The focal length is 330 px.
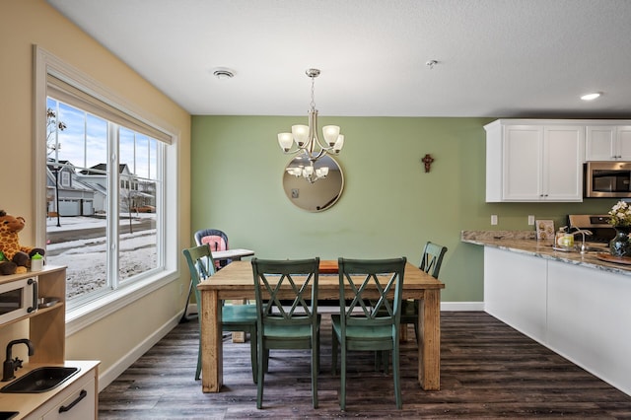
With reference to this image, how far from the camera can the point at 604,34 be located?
85.8 inches

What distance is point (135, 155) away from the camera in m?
3.12

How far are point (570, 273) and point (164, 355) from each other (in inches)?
142

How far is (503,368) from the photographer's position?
2727mm

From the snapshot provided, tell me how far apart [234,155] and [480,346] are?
339 cm

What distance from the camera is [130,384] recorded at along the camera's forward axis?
8.11ft

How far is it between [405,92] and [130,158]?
106 inches

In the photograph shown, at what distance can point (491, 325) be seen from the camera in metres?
3.71

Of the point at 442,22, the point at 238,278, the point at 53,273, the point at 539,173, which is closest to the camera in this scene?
the point at 53,273

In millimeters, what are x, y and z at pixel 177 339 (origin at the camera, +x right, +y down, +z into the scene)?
(-1362, 1284, 3293)

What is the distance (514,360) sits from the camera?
288 cm

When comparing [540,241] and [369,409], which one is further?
[540,241]

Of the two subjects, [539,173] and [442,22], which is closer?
[442,22]

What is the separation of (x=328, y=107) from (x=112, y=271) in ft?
8.88

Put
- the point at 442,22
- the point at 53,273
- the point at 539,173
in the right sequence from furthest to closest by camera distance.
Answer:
the point at 539,173 > the point at 442,22 > the point at 53,273

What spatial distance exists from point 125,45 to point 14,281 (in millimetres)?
1763

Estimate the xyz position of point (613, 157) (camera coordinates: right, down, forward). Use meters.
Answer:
(3.46, -0.61, 3.85)

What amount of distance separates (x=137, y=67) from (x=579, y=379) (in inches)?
169

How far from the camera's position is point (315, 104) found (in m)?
3.67

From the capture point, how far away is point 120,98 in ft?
8.53

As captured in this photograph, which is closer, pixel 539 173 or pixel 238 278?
pixel 238 278

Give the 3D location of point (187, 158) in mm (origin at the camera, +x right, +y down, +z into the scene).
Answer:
(-1547, -627, 4031)

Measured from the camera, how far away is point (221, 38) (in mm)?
2268
